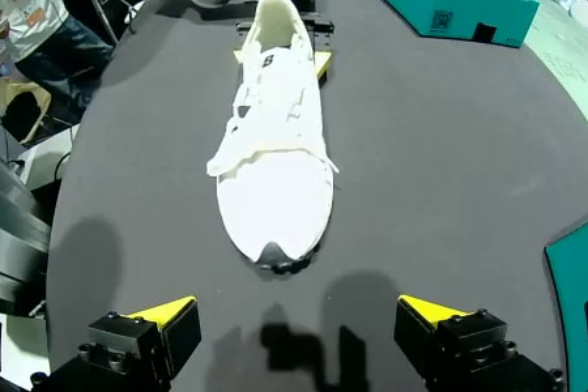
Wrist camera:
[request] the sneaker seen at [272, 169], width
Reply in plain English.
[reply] Side to side, the width of the sneaker seen at [272, 169] is about 9.0 cm.
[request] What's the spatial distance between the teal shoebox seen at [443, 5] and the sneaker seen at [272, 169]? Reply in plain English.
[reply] The straight-line distance between the teal shoebox seen at [443, 5] and the sneaker seen at [272, 169] is 42.7 cm.
